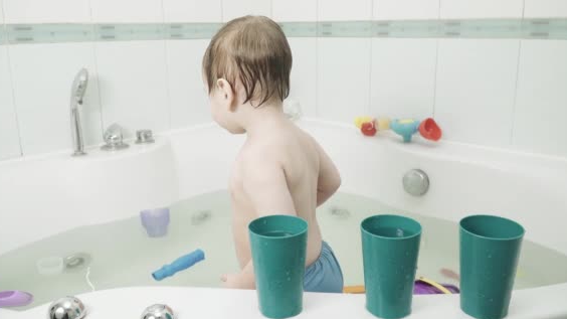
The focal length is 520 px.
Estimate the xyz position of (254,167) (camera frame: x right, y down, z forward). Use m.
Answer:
(-0.05, 0.01, 0.89)

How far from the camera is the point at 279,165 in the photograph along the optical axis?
897 millimetres

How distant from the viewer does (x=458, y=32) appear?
1.61 metres

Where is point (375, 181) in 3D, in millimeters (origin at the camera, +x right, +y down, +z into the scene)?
(306, 74, 1727)

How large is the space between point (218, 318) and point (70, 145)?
121cm

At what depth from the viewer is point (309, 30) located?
6.75ft

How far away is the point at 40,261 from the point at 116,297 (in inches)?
33.5

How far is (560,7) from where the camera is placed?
140 centimetres

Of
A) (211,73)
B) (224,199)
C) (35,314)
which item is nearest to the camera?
(35,314)

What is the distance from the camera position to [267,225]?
24.8 inches

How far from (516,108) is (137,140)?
122cm

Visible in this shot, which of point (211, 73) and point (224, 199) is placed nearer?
point (211, 73)

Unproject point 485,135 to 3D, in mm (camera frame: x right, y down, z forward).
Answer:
(630, -75, 1617)

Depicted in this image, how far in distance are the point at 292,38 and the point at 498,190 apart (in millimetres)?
1060

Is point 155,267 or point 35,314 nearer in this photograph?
point 35,314

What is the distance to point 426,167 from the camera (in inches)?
63.1

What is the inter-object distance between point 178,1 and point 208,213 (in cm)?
77

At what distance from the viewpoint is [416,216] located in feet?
5.33

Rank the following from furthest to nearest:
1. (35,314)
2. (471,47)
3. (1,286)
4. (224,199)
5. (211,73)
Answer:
(224,199), (471,47), (1,286), (211,73), (35,314)

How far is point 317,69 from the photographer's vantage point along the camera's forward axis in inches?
81.4

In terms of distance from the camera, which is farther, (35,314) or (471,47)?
(471,47)

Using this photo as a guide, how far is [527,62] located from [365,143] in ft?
1.82

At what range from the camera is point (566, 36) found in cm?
140
